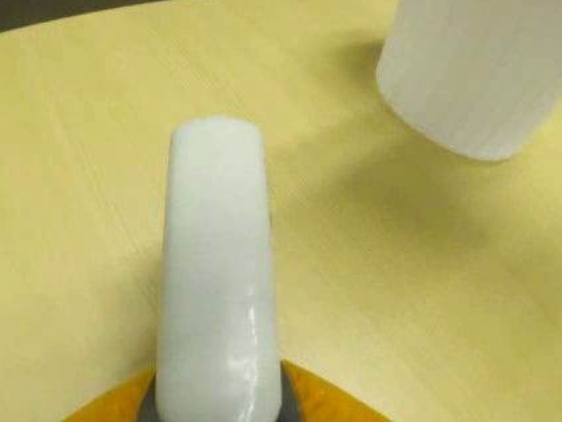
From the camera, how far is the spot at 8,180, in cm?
~26.2 cm
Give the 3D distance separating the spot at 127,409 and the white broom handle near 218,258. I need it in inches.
~2.5 in
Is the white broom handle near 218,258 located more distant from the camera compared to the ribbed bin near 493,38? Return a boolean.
false
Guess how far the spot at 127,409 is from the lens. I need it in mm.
~112 mm
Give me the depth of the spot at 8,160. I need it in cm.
~27.3 cm
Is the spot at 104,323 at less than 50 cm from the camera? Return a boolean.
true
